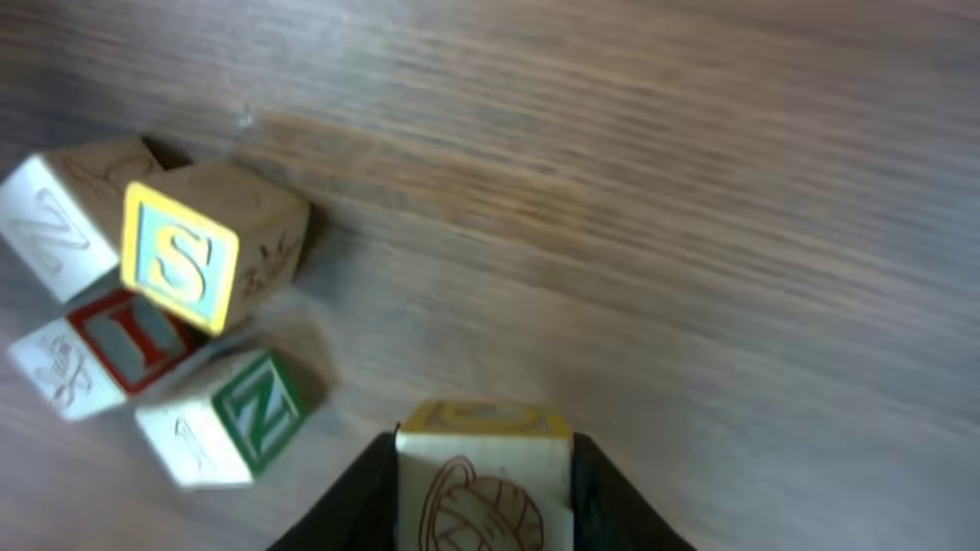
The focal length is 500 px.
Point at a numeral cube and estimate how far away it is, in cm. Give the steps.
Location: (484, 452)
Edge pixels: (398, 476), (570, 476)
Size in pixels = 570 - 398 = 172 px
True size: about 2.8 cm
Distance from the camera = focal length * true size / size in pixels = 500 * 2.8 / 172 = 8.1 cm
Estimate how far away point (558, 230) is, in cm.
12.4
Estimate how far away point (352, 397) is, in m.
0.161
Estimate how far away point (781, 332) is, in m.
0.122
